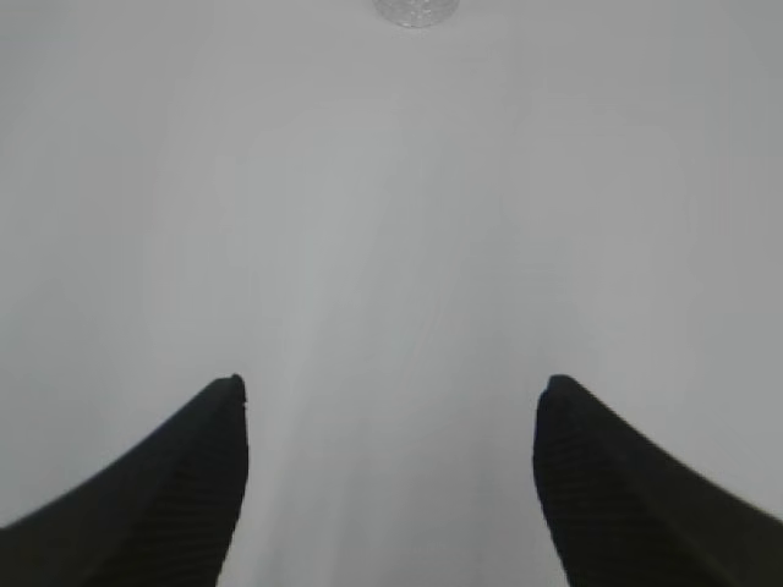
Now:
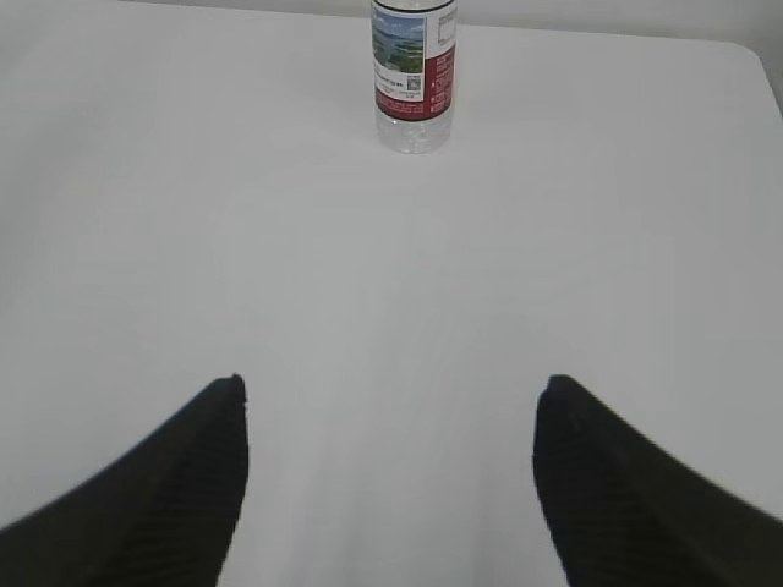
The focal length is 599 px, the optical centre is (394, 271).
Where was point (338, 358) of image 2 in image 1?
[335, 273]
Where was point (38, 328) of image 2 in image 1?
[9, 236]
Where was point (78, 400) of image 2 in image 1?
[59, 317]
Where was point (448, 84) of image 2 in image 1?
out of view
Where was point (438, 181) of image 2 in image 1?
[447, 64]
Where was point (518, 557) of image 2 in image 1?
[523, 482]
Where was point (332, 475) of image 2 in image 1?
[331, 397]
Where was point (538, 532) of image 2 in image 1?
hidden
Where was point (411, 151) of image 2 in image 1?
[417, 26]
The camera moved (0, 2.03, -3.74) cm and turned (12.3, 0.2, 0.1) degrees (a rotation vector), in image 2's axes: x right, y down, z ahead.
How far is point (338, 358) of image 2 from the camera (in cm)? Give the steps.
Same point in image 1: (335, 273)
Lens distortion: small
Without the rotation = (335, 273) rotated by (-12.3, -0.2, -0.1) degrees = (332, 404)
Disparity in y = 404 - 358 = 46 px
Pixels from centre = 404 - 271 = 133 px
Depth = (focal length × move down - pixels from centre × move ahead) / disparity = (599 × 2.03 - 133 × (-3.74)) / 46 = (1215.97 - (-497.42)) / 46 = 1713.39 / 46 = 37.2 cm
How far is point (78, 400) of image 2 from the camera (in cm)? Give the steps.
Same point in image 1: (59, 317)
Lens distortion: small
Without the rotation = (59, 317) rotated by (-12.3, -0.2, -0.1) degrees = (43, 451)
Disparity in y = 451 - 400 = 51 px
Pixels from centre = 451 - 271 = 180 px
Depth = (focal length × move down - pixels from centre × move ahead) / disparity = (599 × 2.03 - 180 × (-3.74)) / 51 = (1215.97 - (-673.2)) / 51 = 1889.17 / 51 = 37.0 cm
